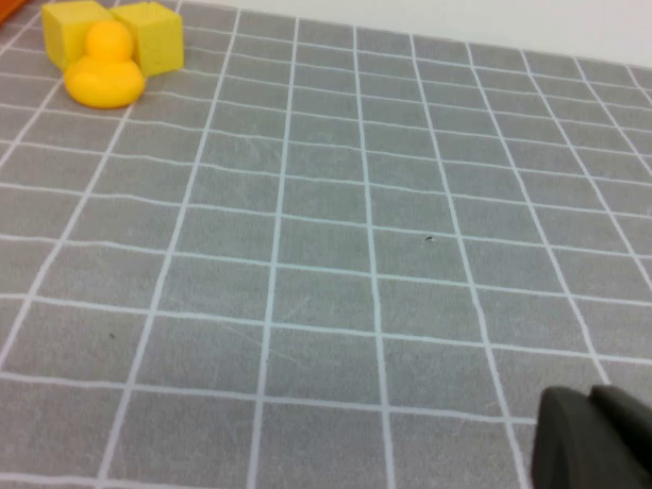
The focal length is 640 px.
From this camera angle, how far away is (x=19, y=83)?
42.4 centimetres

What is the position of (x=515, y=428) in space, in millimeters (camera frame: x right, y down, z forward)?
(78, 76, 266)

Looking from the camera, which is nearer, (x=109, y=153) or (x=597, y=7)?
(x=109, y=153)

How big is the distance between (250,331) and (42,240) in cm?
11.3

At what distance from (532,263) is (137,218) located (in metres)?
0.213

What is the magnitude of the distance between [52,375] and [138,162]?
6.23 inches

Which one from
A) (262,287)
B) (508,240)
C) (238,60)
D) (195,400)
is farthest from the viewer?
(238,60)

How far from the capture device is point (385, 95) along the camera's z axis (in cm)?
49.4

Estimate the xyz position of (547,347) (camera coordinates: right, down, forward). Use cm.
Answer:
(10.5, 4.9, 30.6)

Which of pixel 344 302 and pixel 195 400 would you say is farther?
pixel 344 302

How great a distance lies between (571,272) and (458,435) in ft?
0.461

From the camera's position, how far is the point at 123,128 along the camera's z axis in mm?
402

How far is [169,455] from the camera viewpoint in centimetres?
23.3

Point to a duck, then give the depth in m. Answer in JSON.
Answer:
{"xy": [102, 70], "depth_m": 0.408}

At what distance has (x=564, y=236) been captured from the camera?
381 millimetres

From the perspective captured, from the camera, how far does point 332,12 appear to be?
585mm

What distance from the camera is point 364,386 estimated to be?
0.889 ft

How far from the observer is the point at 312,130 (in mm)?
436
